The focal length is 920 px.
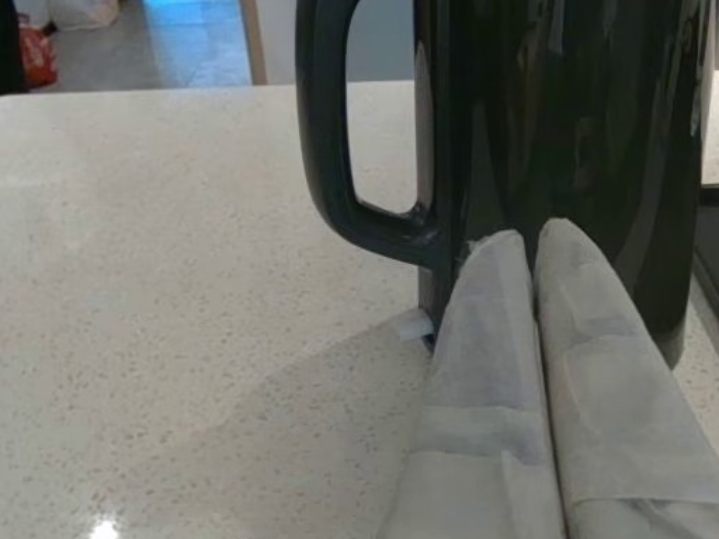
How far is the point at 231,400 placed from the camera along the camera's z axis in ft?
1.576

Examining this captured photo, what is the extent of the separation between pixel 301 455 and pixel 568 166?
0.184 meters

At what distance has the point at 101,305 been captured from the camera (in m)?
0.571

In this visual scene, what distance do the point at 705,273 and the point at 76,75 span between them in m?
3.932

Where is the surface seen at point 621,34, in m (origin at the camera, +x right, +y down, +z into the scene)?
(0.102, -0.091, 0.351)

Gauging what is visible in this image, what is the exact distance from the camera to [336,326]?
53.0 cm

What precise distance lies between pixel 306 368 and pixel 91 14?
469.9 cm

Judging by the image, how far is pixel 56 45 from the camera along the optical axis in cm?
456.3

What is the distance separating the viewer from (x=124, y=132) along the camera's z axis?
2.664 ft

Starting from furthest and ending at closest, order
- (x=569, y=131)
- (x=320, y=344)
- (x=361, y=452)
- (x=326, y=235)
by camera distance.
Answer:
1. (x=326, y=235)
2. (x=320, y=344)
3. (x=361, y=452)
4. (x=569, y=131)

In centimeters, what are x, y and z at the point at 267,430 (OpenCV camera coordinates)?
(-4.4, 8.0, 45.8)

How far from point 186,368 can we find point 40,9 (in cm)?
449.9

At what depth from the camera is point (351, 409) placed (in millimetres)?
464

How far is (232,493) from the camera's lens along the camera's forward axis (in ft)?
1.388

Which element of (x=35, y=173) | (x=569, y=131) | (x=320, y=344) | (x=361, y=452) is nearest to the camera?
(x=569, y=131)

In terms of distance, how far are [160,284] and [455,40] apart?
285 millimetres

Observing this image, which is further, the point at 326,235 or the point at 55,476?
the point at 326,235

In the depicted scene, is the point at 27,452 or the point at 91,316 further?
the point at 91,316

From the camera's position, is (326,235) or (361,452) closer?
(361,452)

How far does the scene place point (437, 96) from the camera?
40.1 cm

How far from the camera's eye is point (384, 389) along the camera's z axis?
18.76 inches

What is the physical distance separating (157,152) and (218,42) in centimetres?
378.1

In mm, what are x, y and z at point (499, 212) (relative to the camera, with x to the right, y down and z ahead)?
(63, -25, 406)
